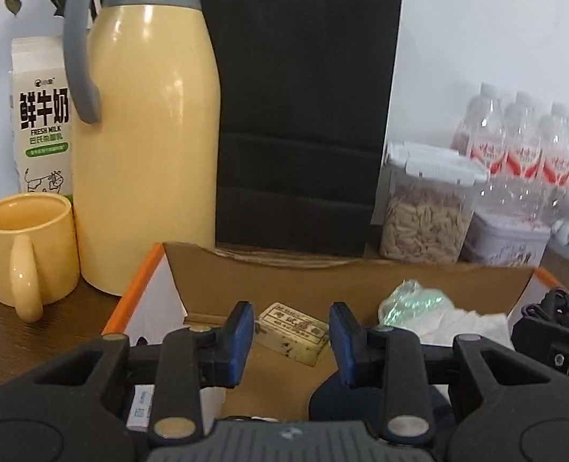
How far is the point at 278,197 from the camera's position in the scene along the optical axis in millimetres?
453

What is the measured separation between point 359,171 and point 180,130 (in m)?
0.211

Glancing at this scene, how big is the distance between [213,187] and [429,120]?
328mm

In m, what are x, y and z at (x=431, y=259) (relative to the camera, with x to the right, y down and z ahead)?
(0.174, 0.035, 0.451)

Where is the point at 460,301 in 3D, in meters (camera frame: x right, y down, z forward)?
(0.154, 0.063, 0.322)

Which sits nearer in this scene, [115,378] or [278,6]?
[115,378]

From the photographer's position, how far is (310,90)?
408 mm

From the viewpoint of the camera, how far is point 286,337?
0.147 metres

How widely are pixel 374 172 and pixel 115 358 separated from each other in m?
0.387

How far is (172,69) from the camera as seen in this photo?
0.938ft

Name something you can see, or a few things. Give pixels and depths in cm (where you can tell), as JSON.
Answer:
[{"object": "dark blue cloth", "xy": [338, 396]}, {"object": "open cardboard box", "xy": [273, 284], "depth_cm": 30.9}, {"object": "small tan packet", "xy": [296, 330], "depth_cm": 14.9}]

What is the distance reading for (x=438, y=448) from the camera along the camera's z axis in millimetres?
56

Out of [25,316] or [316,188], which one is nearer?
[25,316]

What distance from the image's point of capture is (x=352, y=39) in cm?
37.9

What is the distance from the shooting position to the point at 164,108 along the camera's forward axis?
0.291m

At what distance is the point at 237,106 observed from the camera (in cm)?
42.3

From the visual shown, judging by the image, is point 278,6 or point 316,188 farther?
point 316,188

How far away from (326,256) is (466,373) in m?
0.390
